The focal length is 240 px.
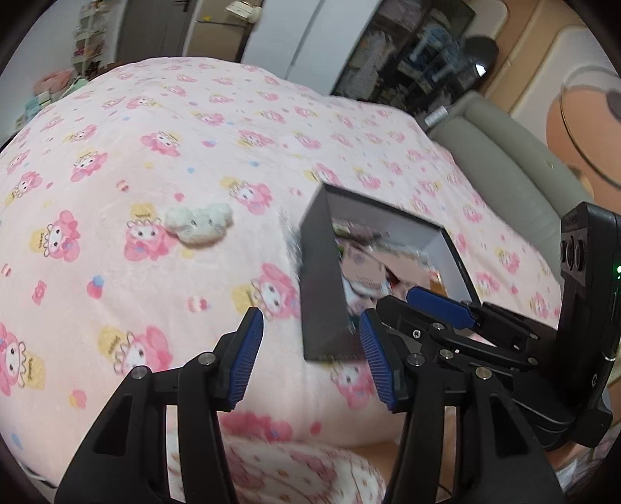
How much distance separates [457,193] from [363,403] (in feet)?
2.61

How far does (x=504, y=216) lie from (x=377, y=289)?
0.94 meters

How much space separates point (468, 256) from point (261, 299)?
0.61 meters

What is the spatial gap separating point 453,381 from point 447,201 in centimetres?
81.3

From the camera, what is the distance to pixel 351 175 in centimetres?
60.6

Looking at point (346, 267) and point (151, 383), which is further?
point (346, 267)

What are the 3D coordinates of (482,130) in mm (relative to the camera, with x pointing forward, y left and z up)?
(997, -1031, 730)

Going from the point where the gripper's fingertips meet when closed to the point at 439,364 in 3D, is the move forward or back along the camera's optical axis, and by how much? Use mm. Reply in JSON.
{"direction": "back", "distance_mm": 47}

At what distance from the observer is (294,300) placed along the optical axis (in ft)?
1.07

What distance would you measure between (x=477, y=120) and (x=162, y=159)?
1578 mm

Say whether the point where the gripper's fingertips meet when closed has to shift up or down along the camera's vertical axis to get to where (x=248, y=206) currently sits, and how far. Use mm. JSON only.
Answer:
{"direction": "up", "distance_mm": 113}

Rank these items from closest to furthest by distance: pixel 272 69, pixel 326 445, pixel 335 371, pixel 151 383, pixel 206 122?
pixel 151 383
pixel 326 445
pixel 335 371
pixel 206 122
pixel 272 69

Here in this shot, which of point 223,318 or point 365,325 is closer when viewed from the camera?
point 365,325

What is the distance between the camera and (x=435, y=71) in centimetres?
142.0

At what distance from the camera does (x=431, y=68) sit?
1403mm

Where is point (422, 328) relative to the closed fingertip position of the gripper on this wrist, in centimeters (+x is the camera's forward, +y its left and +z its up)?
(-1.4, -6.3, -0.7)

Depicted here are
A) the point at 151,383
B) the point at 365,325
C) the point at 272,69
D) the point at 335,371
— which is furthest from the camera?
the point at 272,69

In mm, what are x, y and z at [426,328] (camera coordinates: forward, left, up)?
(115, -65, -41)

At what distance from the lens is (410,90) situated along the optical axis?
1.62 meters

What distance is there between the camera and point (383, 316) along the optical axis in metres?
0.14

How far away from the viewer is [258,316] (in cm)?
11.6

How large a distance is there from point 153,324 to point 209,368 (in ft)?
0.71

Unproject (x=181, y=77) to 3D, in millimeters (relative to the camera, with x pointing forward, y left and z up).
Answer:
(604, 466, 645)

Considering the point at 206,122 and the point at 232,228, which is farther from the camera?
the point at 206,122

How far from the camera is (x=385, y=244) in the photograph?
17.28 inches

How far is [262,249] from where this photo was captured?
1.160 feet

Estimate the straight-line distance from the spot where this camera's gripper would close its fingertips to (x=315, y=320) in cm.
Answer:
15.3
